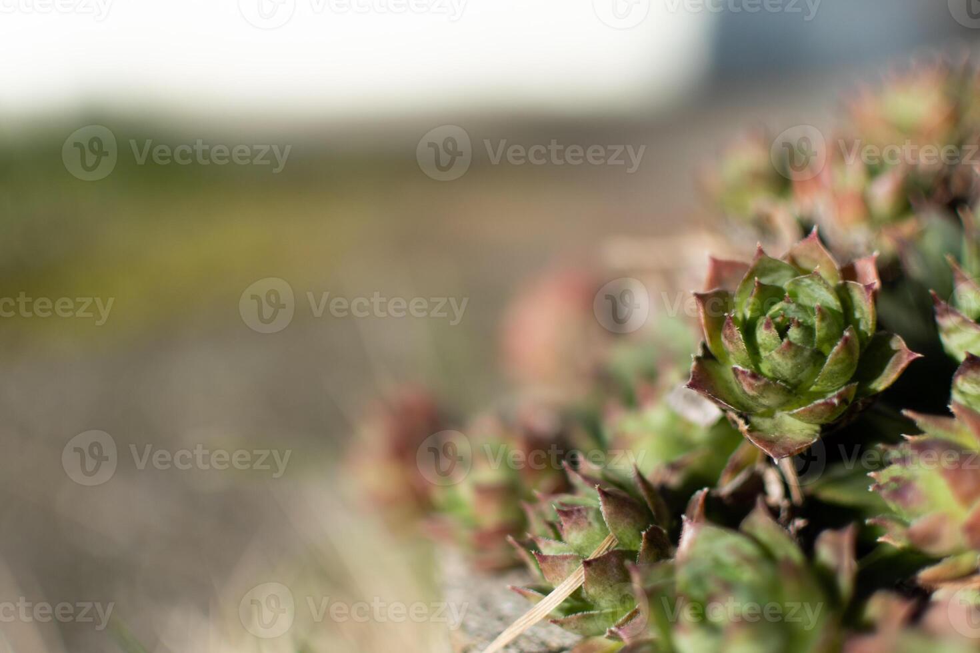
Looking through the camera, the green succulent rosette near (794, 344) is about 16.2 cm away.
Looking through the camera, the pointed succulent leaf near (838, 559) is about 15.1 cm away.
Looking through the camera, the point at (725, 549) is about 15.0 cm away.
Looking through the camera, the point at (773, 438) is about 16.6 cm away.
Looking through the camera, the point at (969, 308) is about 18.0 cm away.
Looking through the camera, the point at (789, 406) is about 16.7 cm away.
